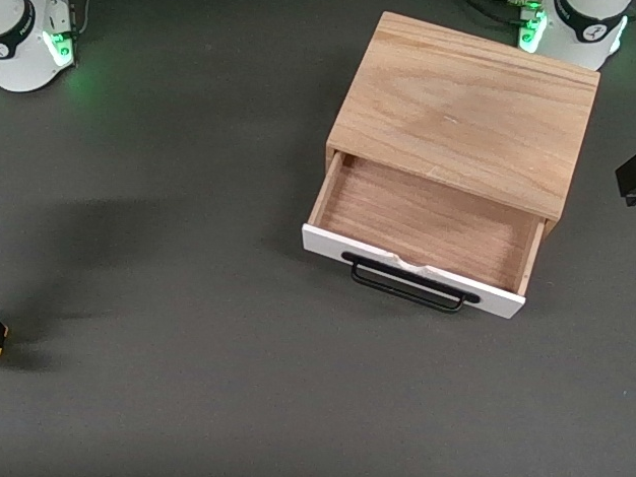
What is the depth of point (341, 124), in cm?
97.0
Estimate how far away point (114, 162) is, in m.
1.20
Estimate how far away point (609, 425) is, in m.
1.00
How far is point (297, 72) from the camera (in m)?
1.24
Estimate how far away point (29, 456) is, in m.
1.02
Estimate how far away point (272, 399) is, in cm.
104.5
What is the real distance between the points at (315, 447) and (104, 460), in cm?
32.6
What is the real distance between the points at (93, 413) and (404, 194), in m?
0.60
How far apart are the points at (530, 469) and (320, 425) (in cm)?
31.9
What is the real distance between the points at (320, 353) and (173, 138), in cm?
48.5
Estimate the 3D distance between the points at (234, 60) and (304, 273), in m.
0.45
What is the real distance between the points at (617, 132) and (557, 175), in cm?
35.9
